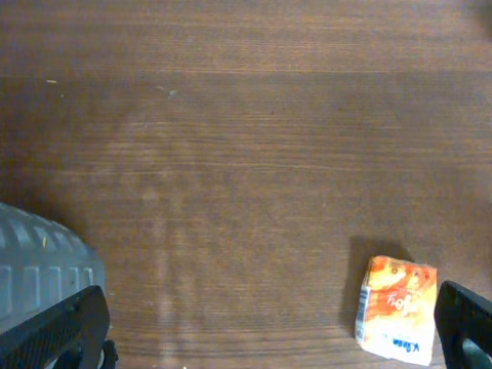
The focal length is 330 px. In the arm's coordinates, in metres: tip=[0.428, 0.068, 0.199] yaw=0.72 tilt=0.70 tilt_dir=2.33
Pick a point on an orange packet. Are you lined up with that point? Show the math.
Orange packet: pixel (394, 326)
Going straight down, the gripper lands at: (278, 280)
Gap right in the picture ~ 0.093 m
Gap up in the picture ~ -0.035 m
Picture right, in the arm's axes = (cos(yaw), sin(yaw)) = (cos(0.72), sin(0.72)) = (0.752, 0.659)
Picture up, in the arm's axes = (-sin(yaw), cos(yaw)) = (-0.659, 0.752)
Move = gap right * picture right + gap up * picture up = 0.093 * (0.752, 0.659) + (-0.035) * (-0.659, 0.752) = (0.093, 0.035) m
New position = tip + move = (0.428, 0.068) + (0.093, 0.035) = (0.521, 0.103) m
Distance to move = sqrt(0.093**2 + 0.035**2) = 0.099 m
Lined up (within 0.02 m)? 0.099 >= 0.02, so no
